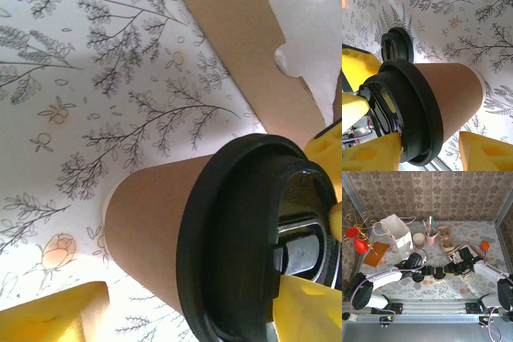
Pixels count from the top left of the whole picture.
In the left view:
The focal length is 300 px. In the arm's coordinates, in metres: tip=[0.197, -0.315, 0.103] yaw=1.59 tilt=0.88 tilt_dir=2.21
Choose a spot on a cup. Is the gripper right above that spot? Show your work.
Cup: at (159, 222)
Spot straight below the gripper: (190, 293)
Offset right in the image ≈ 0.005 m, after correcting for the viewing angle (in raw pixels, the point is left of the landing spot)
Offset up in the image ≈ 0.021 m
Image right, in the arm's axes = (cos(yaw), sin(yaw)) = (cos(1.59), sin(1.59)) = (-0.019, 1.000)
Image up, in the arm's axes = (-sin(yaw), cos(yaw)) = (-1.000, -0.019)
Move = offset right × image right + offset up × image up = 0.005 × (-0.019, 1.000) + 0.021 × (-1.000, -0.019) = (-0.021, 0.005) m
Goal = tip + move = (0.197, -0.315) + (-0.021, 0.005) = (0.176, -0.310) m
Length of the move = √((-0.021)² + 0.005²) = 0.022 m
Lined up (within 0.02 m)? 0.022 ≥ 0.02, so no
